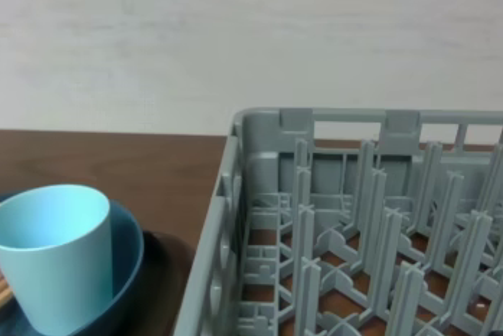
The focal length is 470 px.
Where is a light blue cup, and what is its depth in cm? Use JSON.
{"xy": [46, 227], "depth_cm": 31.3}
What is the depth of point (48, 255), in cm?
25.8
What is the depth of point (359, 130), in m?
0.595
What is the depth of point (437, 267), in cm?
34.9
